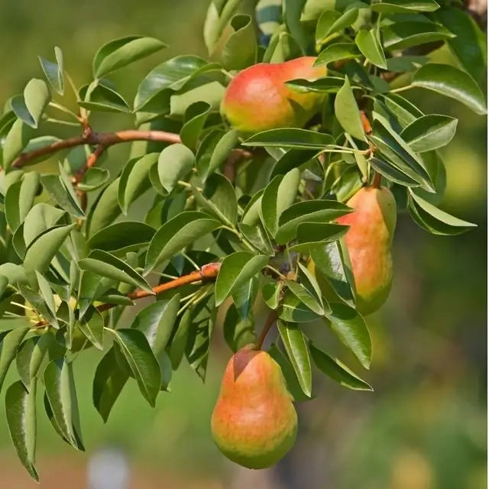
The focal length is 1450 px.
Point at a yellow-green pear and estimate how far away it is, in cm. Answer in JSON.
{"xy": [254, 411], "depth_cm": 109.1}
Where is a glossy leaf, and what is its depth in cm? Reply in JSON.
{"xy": [297, 354], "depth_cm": 104.8}
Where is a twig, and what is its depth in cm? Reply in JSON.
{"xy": [158, 289], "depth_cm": 106.6}
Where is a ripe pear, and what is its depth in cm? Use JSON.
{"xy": [371, 244], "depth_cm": 108.0}
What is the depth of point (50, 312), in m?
1.021
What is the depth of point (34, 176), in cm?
111.0
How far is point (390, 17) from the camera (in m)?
1.176
